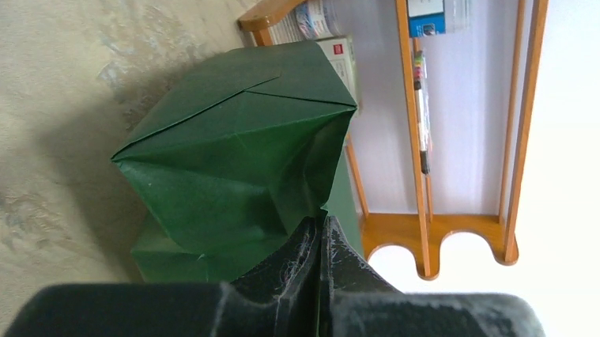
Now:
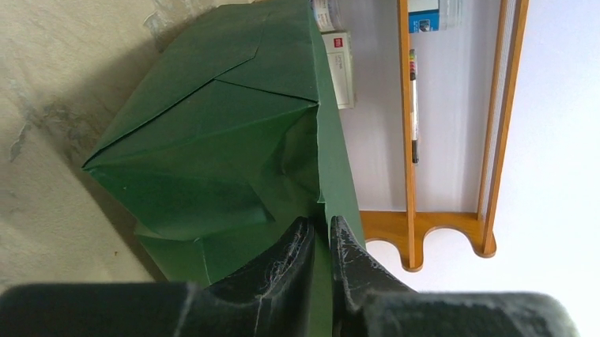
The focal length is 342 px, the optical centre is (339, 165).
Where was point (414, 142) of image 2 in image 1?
[422, 152]
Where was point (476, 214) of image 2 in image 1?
[497, 217]
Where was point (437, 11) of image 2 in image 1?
[442, 14]
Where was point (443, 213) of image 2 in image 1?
[461, 215]
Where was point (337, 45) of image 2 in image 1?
[337, 52]
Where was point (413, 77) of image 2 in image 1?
[419, 86]
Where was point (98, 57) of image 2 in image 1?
[40, 128]
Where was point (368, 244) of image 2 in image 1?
[383, 249]
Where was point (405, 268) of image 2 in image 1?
[421, 276]
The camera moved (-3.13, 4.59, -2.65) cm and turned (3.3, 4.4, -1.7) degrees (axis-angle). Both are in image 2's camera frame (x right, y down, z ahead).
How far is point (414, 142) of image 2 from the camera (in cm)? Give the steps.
Match in image 1: (422, 152)
Lens distortion: small
Without the rotation = (422, 152) rotated by (-3.3, -4.4, 1.7) degrees = (395, 174)
Parallax in y = 174 - 142 = 32 px
Pixels from centre = 174 - 165 = 9 px
Depth = (focal length × move down - pixels from centre × move ahead) / parallax = (342 × 4.59 - 9 × (-2.65)) / 32 = (1569.78 - (-23.85)) / 32 = 1593.63 / 32 = 49.8 cm
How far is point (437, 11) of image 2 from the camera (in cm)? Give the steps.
Match in image 1: (442, 14)
Lens distortion: small
Without the rotation = (442, 14) rotated by (-3.3, -4.4, 1.7) degrees = (416, 42)
Parallax in y = 42 - 11 = 31 px
Pixels from centre = 42 - 165 = -123 px
Depth = (focal length × move down - pixels from centre × move ahead) / parallax = (342 × 4.59 - (-123) × (-2.65)) / 31 = (1569.78 - 325.95) / 31 = 1243.83 / 31 = 40.1 cm
